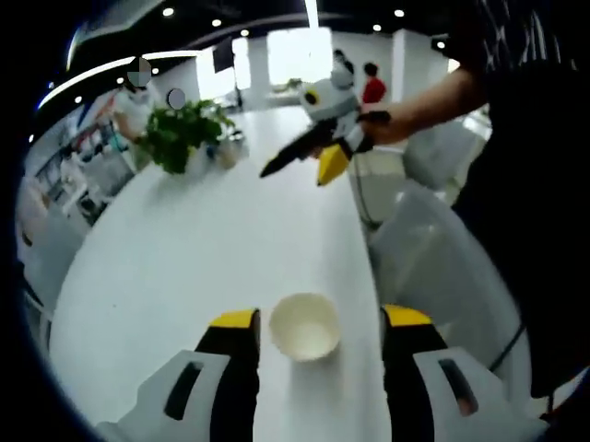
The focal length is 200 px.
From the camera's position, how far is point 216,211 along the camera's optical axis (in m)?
0.483

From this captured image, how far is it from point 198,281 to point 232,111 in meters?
1.999

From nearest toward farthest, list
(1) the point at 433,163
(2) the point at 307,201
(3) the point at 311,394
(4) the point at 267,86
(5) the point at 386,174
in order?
(3) the point at 311,394 → (2) the point at 307,201 → (1) the point at 433,163 → (5) the point at 386,174 → (4) the point at 267,86

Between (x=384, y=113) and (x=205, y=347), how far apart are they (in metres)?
0.297

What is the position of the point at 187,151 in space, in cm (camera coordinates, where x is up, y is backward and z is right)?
(25.9, -53.3, -44.1)

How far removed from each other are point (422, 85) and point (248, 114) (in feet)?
13.655

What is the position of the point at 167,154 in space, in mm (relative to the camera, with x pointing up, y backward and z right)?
(241, -480, -494)

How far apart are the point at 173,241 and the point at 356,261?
0.441m

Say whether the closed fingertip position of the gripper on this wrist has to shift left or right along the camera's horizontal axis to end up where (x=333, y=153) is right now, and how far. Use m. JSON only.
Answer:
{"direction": "right", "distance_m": 0.021}

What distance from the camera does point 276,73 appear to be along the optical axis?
136.23 inches

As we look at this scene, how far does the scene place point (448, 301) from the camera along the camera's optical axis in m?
0.211

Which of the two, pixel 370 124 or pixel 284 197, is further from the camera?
pixel 284 197

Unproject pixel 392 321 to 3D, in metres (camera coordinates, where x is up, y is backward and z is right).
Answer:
(-0.049, -0.088, 0.040)

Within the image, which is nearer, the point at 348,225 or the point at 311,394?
the point at 311,394

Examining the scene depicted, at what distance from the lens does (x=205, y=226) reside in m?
0.439

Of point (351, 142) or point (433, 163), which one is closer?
point (351, 142)

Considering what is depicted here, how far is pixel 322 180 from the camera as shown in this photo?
7.54 inches

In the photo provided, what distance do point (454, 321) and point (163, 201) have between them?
2.753ft

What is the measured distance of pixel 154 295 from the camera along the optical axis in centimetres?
29.3

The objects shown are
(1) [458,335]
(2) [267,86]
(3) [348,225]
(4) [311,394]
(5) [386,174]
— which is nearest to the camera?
(1) [458,335]

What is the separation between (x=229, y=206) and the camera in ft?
1.619

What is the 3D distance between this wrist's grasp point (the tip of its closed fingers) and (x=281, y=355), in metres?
0.186

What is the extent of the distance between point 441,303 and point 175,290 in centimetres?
47.0

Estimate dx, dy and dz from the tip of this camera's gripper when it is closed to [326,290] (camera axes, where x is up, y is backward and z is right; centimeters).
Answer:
(-5.7, -19.5, 2.1)

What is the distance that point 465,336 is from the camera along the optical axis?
16.3cm

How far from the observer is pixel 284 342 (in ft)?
0.534

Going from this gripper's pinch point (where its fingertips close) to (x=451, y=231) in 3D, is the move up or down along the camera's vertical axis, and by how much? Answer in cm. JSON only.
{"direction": "up", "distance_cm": 4.4}
